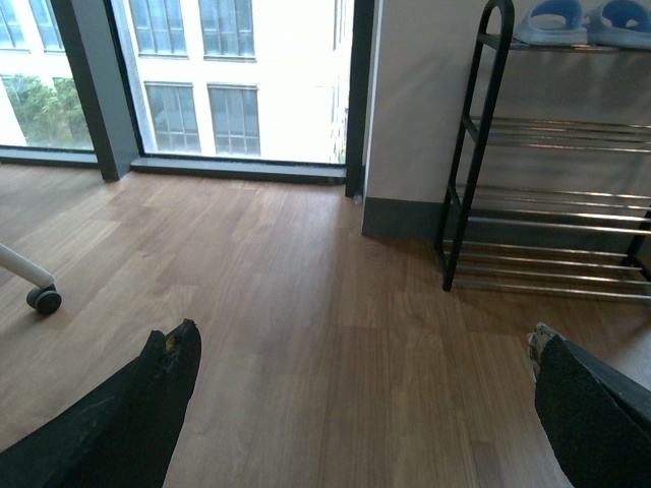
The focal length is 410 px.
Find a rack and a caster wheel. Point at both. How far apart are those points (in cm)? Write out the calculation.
Rack: pixel (571, 269), depth ≈ 101.0 cm
Caster wheel: pixel (44, 300), depth ≈ 86.4 cm
Gap across the image ≈ 122.2 cm
Depth gap = 101.0 − 86.4 = 14.6 cm
Distance = √(gap across the image² + depth gap²) = √(122.2² + 14.6²) = 123.1 cm
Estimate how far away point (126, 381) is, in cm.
7.5
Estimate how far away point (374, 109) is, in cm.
100.0
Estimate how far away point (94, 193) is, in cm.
139.1
